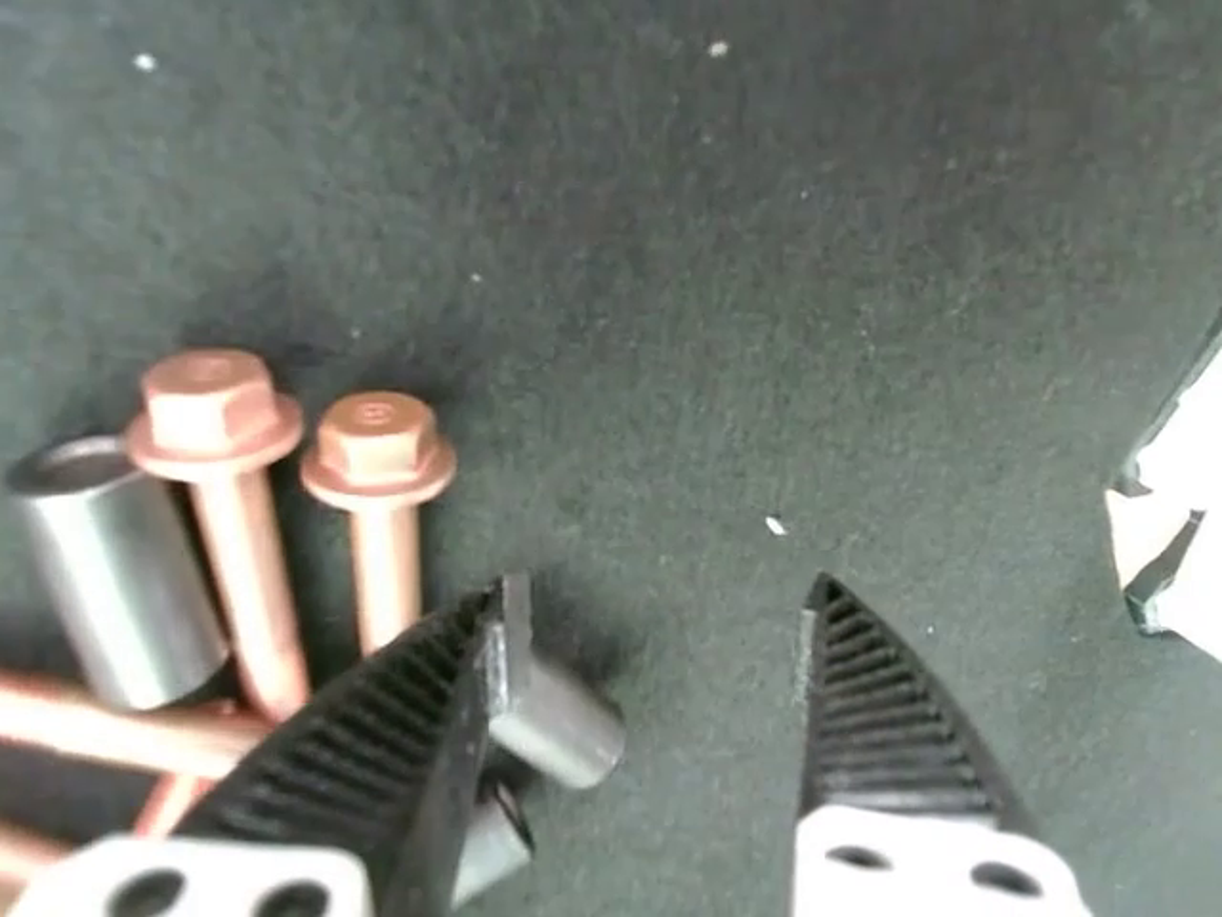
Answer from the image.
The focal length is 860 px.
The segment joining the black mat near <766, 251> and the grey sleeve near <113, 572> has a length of 11 centimetres.
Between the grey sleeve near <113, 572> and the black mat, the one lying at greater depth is the black mat.
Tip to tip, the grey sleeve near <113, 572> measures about 4 centimetres.
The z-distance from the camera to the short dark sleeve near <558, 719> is 17 centimetres.
